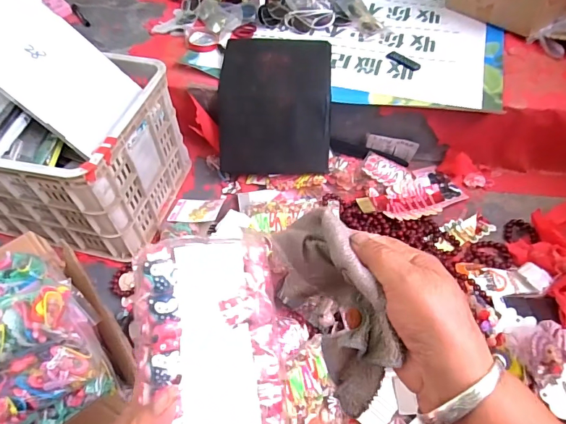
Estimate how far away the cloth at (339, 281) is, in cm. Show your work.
Edge pixels: (273, 233), (367, 408)
Physical size ≈ 14.9 cm
Size in the image = √((367 - 273)² + (408 - 233)²) = 199 px
Focal length ≈ 420 px
Distance from the camera = focal length · physical size / size in the image = 420 · 14.9 / 199 = 31.4 cm
